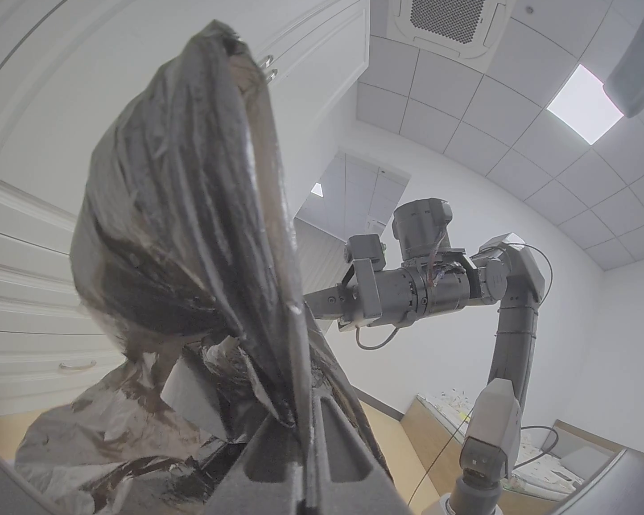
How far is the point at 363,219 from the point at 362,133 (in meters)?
2.572

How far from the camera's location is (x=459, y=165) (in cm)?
246.5

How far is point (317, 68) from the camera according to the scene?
701 millimetres

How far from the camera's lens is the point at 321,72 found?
733mm

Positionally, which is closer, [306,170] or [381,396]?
[381,396]

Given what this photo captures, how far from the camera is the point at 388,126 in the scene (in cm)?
263.3

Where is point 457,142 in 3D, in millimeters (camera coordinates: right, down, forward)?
(1514, -1283, 2247)

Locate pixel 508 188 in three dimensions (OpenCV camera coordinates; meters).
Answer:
(2.206, -0.844, 2.283)

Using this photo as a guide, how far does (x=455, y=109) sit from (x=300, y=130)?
6.630 ft

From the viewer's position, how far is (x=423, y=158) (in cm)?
254.1

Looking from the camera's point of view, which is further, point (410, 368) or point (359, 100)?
point (359, 100)

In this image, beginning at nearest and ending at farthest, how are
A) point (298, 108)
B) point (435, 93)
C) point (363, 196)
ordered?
point (298, 108) < point (435, 93) < point (363, 196)

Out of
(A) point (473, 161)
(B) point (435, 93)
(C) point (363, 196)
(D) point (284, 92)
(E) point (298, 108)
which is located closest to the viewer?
(D) point (284, 92)

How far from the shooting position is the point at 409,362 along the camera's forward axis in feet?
6.561

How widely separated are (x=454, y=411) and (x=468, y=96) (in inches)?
108.17

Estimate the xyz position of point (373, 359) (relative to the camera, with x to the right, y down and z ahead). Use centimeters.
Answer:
(50.1, 96.3, 206.2)

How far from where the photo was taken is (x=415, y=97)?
2064mm

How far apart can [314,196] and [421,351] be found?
4.192 metres

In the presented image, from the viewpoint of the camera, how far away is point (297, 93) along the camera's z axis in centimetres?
69.3

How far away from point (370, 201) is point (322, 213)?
74.60 inches

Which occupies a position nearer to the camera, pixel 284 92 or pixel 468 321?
pixel 284 92

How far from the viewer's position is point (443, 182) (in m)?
2.434

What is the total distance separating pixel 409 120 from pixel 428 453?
10.287 feet
